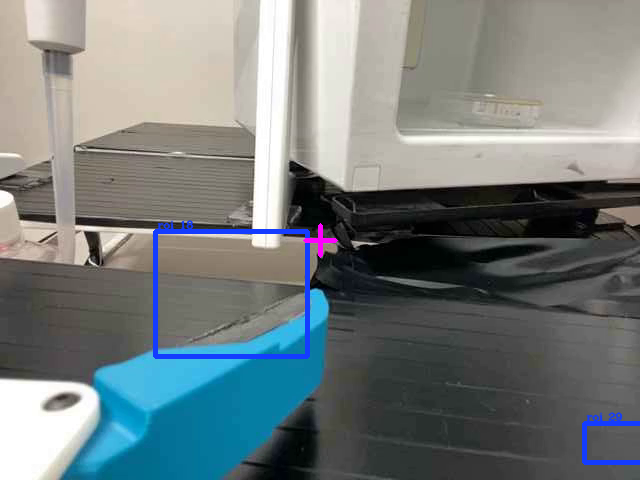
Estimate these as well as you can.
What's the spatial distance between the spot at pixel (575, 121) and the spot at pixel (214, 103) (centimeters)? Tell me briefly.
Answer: About 81.7 cm, straight-line.
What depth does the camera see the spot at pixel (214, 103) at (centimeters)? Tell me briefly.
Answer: Around 106.4 cm.
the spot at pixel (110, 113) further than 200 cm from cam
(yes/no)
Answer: no
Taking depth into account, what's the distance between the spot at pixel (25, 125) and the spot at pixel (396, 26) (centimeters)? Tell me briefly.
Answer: 112.5 cm or so.
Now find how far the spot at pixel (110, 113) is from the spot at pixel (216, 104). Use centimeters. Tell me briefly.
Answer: Around 25.3 cm, point to point.
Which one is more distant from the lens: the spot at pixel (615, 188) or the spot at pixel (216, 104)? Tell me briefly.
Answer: The spot at pixel (216, 104) is farther.
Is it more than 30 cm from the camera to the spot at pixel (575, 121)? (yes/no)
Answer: yes
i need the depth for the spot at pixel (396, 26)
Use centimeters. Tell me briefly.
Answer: It's 24.1 cm away.
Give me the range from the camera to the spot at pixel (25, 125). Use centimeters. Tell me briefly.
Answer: Maybe 107.4 cm.
